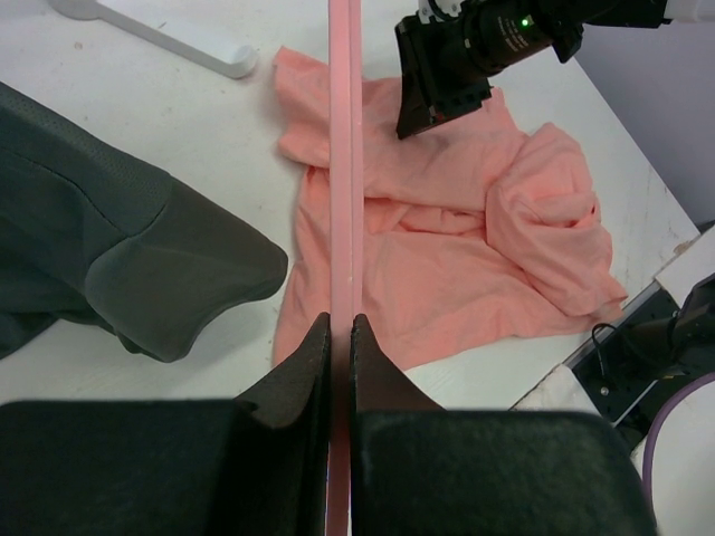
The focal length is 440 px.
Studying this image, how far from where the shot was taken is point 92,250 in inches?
7.18

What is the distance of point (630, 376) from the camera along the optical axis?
504 millimetres

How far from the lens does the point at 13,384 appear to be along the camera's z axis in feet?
1.086

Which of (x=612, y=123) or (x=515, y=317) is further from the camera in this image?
(x=612, y=123)

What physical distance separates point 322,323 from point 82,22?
48.6 centimetres

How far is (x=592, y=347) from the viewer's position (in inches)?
20.17

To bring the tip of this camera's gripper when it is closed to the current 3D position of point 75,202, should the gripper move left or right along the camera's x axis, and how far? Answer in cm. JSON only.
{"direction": "left", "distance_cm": 10.5}

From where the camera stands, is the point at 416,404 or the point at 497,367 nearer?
the point at 416,404

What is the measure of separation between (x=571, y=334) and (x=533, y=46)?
326 mm

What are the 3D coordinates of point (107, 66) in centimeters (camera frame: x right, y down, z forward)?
(-25.6, -20.4, 42.9)

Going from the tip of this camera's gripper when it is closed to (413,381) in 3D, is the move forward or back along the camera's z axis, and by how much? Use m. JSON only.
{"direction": "back", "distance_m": 0.055}

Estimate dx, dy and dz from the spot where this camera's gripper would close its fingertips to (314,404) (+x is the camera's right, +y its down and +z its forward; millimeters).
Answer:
(-2, 2, -61)

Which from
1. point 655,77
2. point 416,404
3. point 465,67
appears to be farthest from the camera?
point 655,77

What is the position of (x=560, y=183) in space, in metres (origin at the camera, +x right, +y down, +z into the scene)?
(0.250, -0.112, 0.554)

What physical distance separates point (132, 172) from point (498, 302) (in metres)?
0.411

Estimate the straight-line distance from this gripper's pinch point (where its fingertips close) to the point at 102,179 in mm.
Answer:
101

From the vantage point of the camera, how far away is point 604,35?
2.156 feet

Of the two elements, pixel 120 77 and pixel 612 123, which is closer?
pixel 120 77

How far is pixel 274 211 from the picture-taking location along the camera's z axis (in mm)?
439

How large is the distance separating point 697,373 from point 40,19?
0.734 m

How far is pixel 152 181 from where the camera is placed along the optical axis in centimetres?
16.4

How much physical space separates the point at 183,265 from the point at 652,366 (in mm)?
495

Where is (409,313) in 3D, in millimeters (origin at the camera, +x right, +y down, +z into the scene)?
(45, 42, 438)

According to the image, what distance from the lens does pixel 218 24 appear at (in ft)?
1.588

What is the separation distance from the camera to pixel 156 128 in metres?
0.427

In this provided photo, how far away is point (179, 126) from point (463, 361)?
37.5cm

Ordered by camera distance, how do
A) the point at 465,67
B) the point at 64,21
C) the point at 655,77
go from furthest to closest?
the point at 655,77 > the point at 64,21 > the point at 465,67
